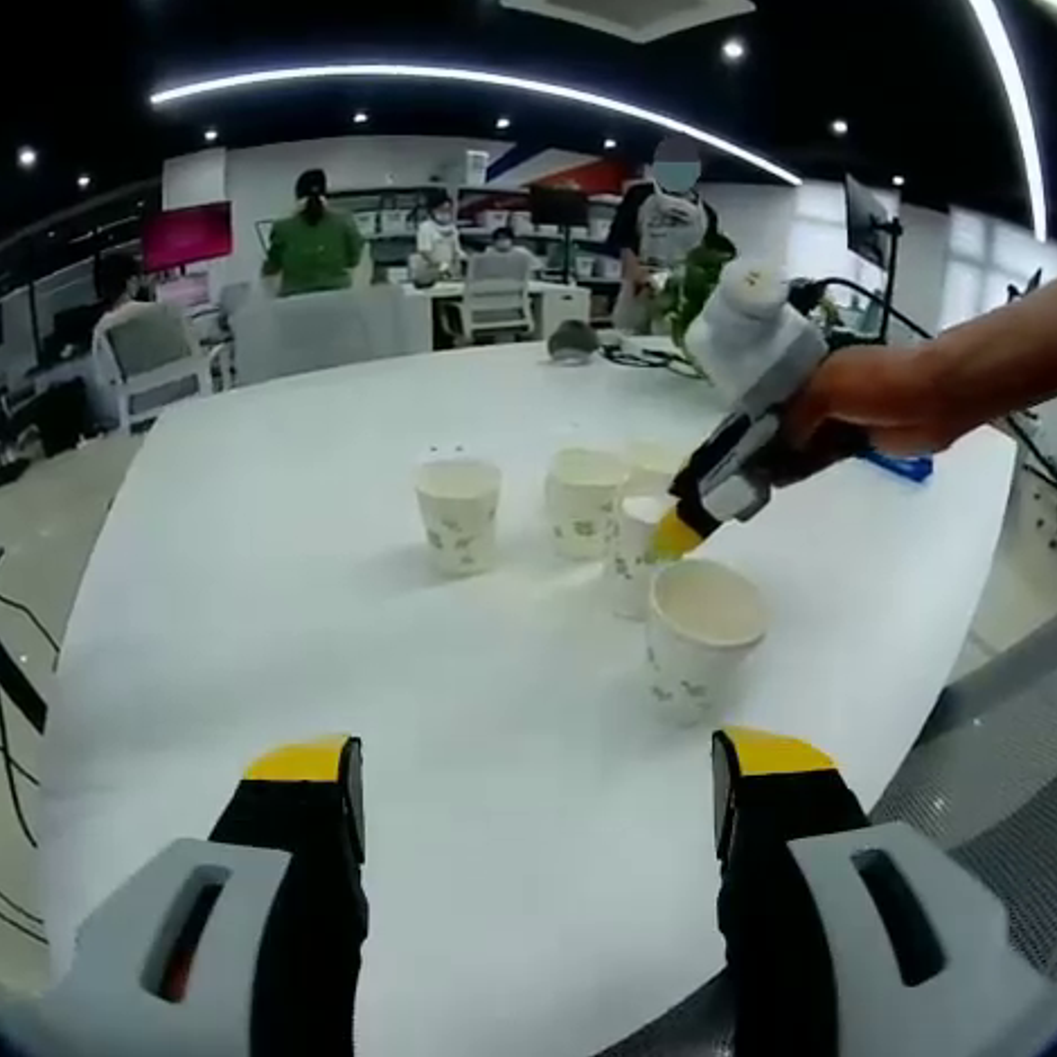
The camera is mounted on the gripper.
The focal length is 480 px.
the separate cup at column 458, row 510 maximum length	10.6 cm
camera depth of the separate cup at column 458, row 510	37.3 cm
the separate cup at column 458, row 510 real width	6.2 cm
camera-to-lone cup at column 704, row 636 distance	26.3 cm
